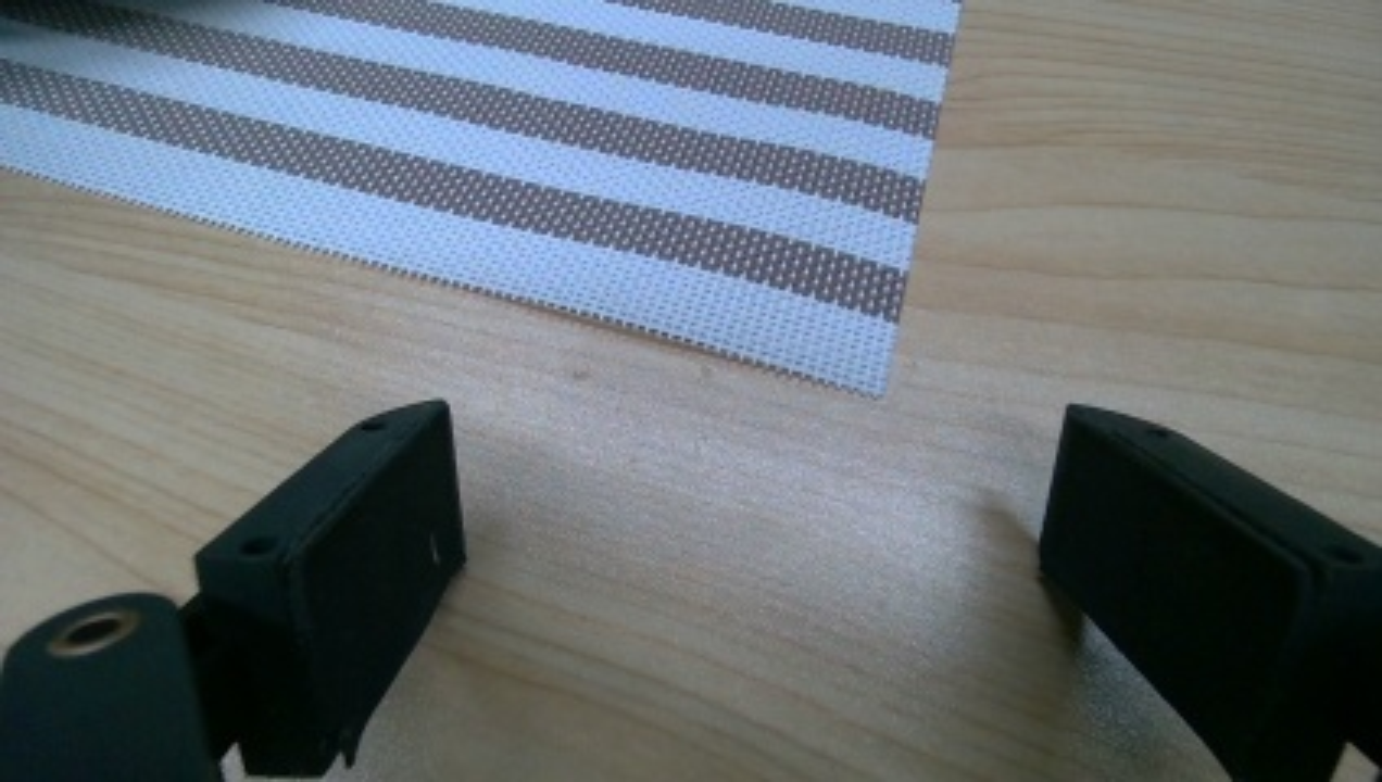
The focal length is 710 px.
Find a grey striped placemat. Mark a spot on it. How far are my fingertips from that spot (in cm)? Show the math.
Where the fingertips would meet: pixel (745, 432), depth: about 11.2 cm
Grey striped placemat: pixel (637, 164), depth: about 13.6 cm
Ahead = object depth - fingertip depth = 13.6 - 11.2 = 2.4 cm
Right of the fingertips: about -1.9 cm
Down from the fingertips: about -5.0 cm
Total distance = sqrt(ahead^2 + right^2 + down^2) = sqrt(2.4^2 + (-1.9)^2 + (-5.0)^2) = 5.9 cm
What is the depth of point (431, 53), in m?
0.15
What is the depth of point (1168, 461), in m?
0.07
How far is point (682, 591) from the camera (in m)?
0.10
